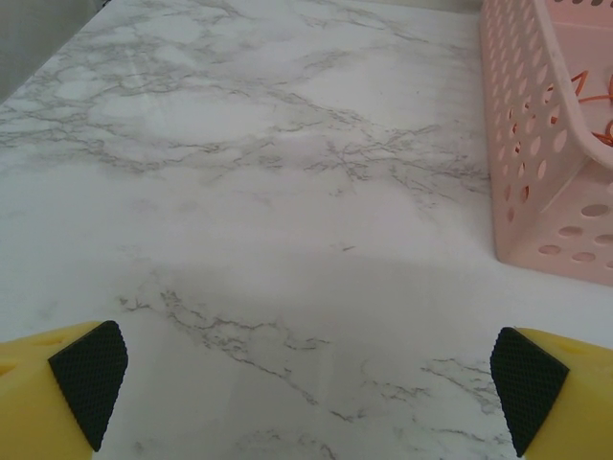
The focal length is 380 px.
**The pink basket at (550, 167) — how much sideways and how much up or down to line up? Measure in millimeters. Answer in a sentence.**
The offset is 93 mm right and 23 mm up.

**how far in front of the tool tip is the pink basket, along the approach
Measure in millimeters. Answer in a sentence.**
The pink basket is 71 mm ahead.

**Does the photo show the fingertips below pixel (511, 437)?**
No.

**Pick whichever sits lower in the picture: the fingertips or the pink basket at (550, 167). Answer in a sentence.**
The fingertips are lower in the picture.

